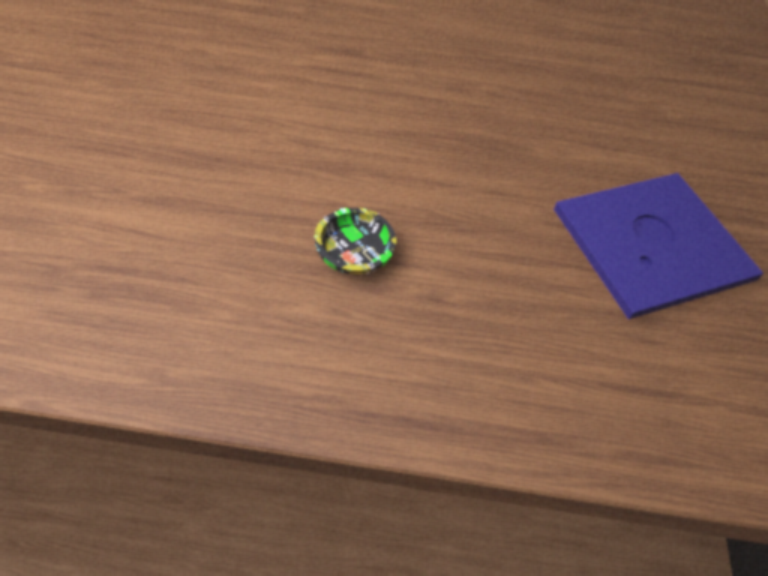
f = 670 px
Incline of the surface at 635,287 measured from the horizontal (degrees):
0
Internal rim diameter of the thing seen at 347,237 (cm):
5.7
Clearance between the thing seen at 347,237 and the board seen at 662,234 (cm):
15.7
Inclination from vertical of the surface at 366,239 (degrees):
89
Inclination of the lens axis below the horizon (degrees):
54
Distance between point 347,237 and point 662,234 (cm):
28.0
